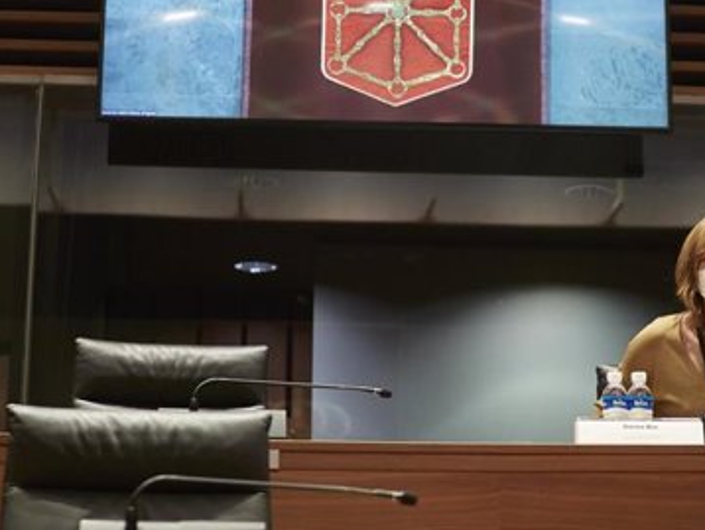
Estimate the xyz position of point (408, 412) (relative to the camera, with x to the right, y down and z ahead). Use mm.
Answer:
(188, 492, 5618)

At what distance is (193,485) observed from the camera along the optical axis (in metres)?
3.42

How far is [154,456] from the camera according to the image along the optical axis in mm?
3371

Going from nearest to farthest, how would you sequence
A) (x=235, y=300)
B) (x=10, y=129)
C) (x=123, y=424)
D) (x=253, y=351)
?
(x=123, y=424)
(x=253, y=351)
(x=10, y=129)
(x=235, y=300)

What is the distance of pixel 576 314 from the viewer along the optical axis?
583 centimetres

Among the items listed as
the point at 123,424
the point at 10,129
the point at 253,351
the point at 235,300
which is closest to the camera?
the point at 123,424

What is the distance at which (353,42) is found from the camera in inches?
230

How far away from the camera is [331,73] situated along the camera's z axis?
5802mm

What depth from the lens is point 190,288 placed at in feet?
19.9

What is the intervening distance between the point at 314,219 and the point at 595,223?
0.99 metres

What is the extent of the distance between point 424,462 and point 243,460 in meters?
0.69

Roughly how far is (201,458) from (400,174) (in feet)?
8.82

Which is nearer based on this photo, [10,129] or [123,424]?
[123,424]

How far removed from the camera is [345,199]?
5889mm

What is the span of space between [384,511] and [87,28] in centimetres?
288

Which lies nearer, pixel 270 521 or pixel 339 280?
pixel 270 521

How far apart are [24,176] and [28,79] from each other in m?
0.37

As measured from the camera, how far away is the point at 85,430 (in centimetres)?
341

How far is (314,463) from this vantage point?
4.03 meters

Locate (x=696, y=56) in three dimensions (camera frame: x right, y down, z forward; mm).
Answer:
(1279, -777, 6186)

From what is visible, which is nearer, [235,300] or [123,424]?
[123,424]

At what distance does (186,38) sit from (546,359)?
65.6 inches

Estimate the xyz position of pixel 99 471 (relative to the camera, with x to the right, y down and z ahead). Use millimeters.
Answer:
(-507, 414, 3412)
